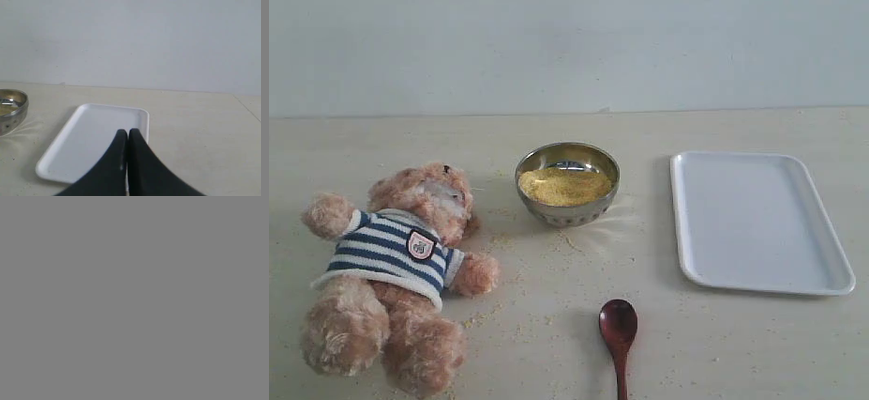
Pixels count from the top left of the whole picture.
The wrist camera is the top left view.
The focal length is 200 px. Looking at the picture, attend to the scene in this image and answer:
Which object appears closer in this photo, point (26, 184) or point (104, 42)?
point (26, 184)

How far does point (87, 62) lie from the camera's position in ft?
2.19

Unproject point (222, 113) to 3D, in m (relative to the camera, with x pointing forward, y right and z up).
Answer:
(0.585, 0.267, -0.069)

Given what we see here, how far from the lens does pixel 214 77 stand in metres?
0.68

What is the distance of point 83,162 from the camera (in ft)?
1.27

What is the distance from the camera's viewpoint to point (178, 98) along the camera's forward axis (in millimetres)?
660

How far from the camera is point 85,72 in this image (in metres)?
0.69

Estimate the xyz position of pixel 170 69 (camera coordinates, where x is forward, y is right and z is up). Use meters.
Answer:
(0.670, 0.134, 0.067)

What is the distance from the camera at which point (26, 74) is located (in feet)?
2.29

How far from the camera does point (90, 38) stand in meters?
0.63

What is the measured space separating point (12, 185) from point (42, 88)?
38.9 cm

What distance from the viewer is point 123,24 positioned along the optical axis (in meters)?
0.61

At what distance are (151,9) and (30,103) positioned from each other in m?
0.44

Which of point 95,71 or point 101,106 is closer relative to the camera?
point 101,106

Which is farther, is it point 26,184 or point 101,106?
point 101,106

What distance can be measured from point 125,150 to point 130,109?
47.4 cm

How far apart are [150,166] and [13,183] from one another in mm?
357
